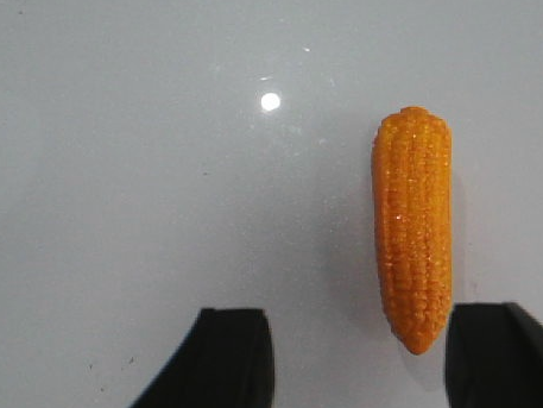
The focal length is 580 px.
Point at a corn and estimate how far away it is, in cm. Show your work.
Position in the image: (411, 145)
Edges: (411, 107), (411, 352)
Size in the image = 352 - 107 = 245 px
Physical size ≈ 13.6 cm
Distance = focal length × physical size / size in the image = 580 × 13.6 / 245 = 32.2 cm
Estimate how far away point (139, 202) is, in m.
0.371
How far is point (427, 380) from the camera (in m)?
0.321
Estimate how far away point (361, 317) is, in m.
0.336
